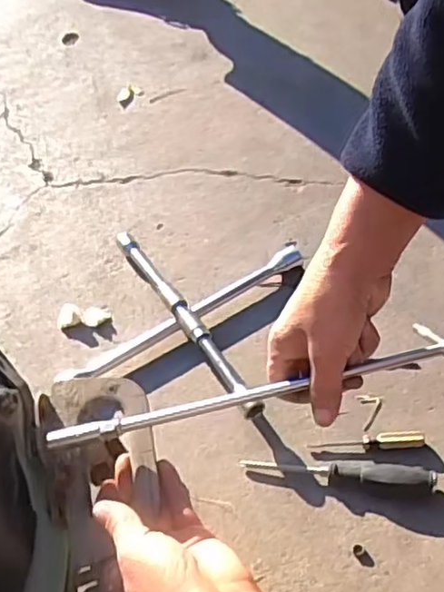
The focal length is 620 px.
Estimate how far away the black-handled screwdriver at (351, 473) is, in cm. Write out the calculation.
Edges: (239, 461), (437, 484)
Real size parallel to the image plane ≈ 20.3 cm
Size in pixels = √((437 - 239)² + (484 - 461)²) = 199 px
Depth = focal length × real size / size in pixels = 620 × 20.3 / 199 = 63.2 cm
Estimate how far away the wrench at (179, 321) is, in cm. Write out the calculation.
Edges: (58, 378), (296, 244)
Real size parallel to the image plane ≈ 32.9 cm
Size in pixels = √((296 - 58)² + (378 - 244)²) = 273 px
Depth = focal length × real size / size in pixels = 620 × 32.9 / 273 = 74.7 cm
